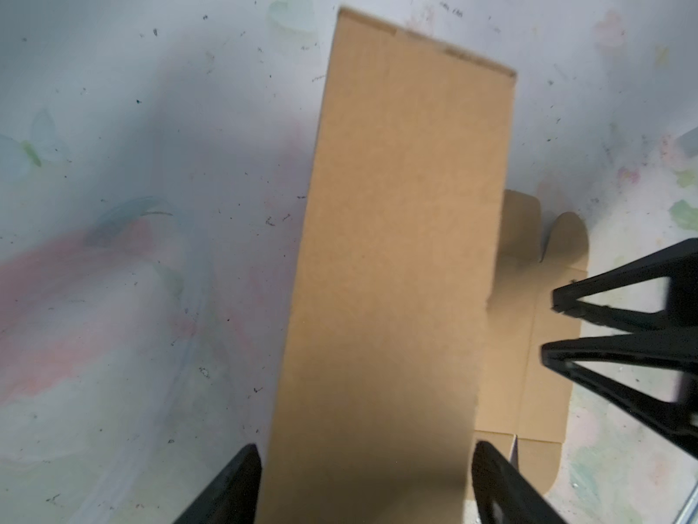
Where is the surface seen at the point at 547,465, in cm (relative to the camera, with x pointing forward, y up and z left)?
(23.9, -16.9, -17.6)

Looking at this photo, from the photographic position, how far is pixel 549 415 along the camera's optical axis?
242mm

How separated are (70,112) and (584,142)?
397 mm

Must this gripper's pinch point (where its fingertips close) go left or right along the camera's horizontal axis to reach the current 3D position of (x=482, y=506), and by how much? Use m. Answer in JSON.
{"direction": "right", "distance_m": 0.032}

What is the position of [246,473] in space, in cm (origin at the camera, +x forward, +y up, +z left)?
(7.9, -5.5, 2.8)

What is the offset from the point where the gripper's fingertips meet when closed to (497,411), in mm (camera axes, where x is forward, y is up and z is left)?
(142, -62, -120)

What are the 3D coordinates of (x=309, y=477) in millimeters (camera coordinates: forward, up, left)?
(69, -49, 9)

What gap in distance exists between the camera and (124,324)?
198mm

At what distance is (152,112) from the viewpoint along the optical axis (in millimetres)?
209

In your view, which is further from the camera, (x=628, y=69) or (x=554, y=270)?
(x=628, y=69)

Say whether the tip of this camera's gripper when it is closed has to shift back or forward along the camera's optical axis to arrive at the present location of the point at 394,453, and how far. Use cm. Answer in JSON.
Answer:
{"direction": "back", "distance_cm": 2.0}

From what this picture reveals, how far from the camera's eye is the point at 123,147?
8.07 inches

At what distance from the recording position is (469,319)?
0.247ft

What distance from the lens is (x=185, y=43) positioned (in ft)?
0.705

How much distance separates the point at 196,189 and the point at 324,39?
14.0cm

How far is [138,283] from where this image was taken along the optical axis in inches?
7.90

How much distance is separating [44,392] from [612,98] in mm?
496

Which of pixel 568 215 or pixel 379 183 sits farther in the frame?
pixel 568 215

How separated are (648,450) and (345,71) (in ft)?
1.346

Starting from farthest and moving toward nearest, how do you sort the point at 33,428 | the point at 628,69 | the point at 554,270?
the point at 628,69 > the point at 554,270 > the point at 33,428

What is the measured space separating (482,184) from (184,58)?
0.747 ft

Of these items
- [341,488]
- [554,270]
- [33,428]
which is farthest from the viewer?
[554,270]

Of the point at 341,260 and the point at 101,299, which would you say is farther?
the point at 101,299

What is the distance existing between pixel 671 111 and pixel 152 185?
0.467 m

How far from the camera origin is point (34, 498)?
18.4 centimetres

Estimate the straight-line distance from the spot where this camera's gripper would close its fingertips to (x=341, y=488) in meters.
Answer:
0.024

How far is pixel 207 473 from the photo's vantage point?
0.199 meters
